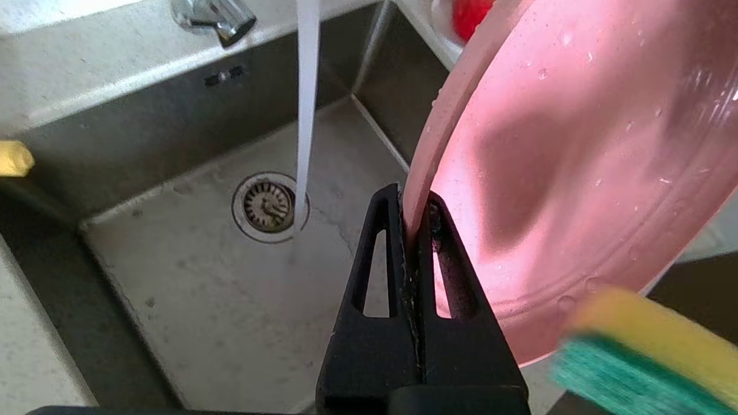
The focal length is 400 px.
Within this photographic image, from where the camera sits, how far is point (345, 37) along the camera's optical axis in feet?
1.657

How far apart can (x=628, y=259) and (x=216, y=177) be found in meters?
0.503

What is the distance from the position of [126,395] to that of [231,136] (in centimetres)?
32.7

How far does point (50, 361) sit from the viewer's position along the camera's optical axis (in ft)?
0.930

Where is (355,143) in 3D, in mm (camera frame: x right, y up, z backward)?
(-23, 106, -659)

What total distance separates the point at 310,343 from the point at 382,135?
356mm

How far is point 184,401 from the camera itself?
48.8cm

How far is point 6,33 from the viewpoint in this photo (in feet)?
1.082

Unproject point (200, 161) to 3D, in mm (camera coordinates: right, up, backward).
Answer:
(-233, 64, -543)

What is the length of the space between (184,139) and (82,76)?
141 mm

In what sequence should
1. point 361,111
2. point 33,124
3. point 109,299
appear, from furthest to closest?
point 361,111 > point 109,299 > point 33,124

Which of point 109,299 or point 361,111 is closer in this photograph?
point 109,299

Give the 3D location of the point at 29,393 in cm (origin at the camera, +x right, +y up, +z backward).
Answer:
(-24.3, -13.3, -27.6)

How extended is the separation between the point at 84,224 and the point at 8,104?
21.1 centimetres

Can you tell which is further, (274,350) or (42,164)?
(274,350)

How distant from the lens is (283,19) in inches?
16.51

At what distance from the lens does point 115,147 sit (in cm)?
40.8

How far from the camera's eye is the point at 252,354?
523mm

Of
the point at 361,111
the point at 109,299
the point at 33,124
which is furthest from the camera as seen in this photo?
the point at 361,111

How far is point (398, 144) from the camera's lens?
675mm

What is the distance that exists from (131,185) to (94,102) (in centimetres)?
16.7

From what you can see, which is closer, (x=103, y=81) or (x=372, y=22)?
(x=103, y=81)

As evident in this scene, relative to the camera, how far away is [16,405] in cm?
27.2
